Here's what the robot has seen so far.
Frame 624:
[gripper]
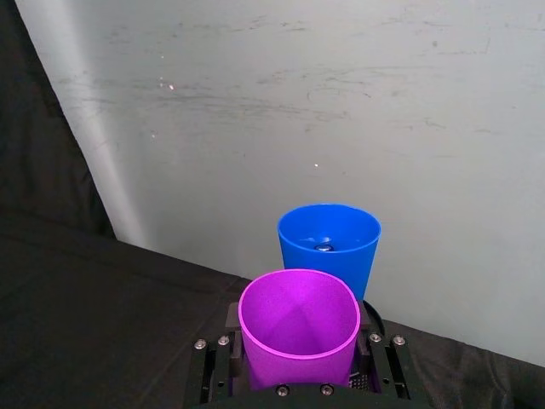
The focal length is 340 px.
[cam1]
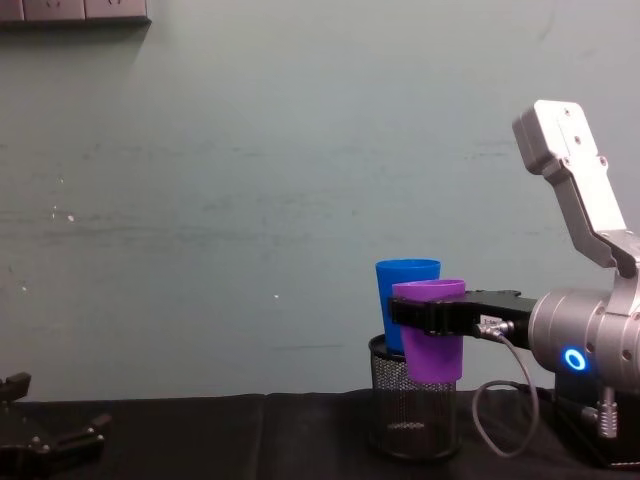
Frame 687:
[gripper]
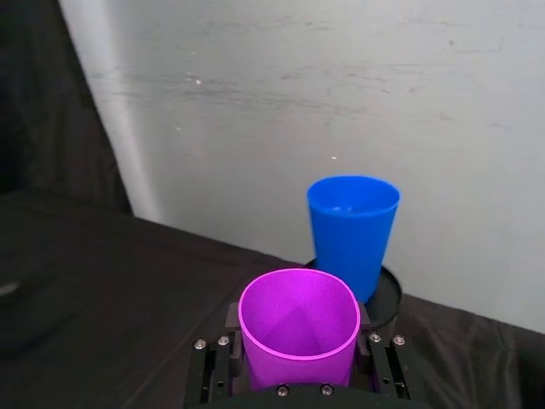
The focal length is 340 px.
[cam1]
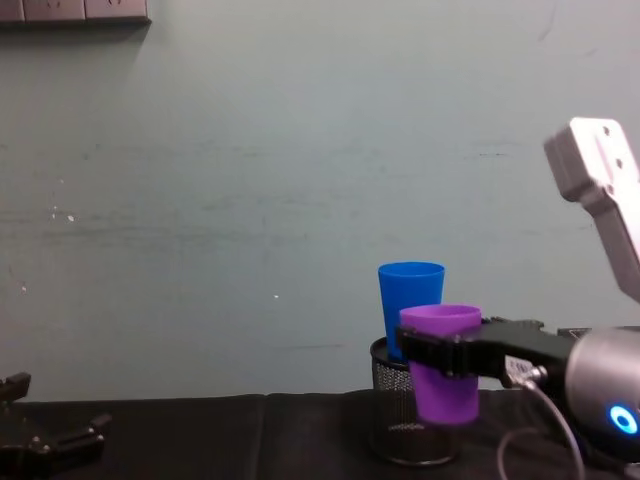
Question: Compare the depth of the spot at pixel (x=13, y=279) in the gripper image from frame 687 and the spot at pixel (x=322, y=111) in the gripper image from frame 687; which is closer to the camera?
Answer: spot at pixel (x=13, y=279) in the gripper image from frame 687

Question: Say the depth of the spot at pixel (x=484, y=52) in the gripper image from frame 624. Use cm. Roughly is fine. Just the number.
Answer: 45

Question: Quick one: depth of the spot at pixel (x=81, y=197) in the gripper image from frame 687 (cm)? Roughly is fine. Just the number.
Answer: 83

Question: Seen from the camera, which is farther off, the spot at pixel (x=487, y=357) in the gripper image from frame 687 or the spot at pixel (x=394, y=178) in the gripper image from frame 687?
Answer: spot at pixel (x=394, y=178) in the gripper image from frame 687

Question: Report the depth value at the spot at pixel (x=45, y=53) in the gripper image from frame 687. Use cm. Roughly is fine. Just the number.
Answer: 71

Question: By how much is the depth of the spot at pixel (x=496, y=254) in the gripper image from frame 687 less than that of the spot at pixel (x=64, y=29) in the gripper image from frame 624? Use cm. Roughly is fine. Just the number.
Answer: 13

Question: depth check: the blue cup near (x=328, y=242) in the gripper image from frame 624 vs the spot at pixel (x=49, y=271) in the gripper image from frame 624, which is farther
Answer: spot at pixel (x=49, y=271) in the gripper image from frame 624

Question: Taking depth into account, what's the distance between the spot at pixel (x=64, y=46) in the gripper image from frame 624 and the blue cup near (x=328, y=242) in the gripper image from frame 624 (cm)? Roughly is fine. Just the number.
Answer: 84

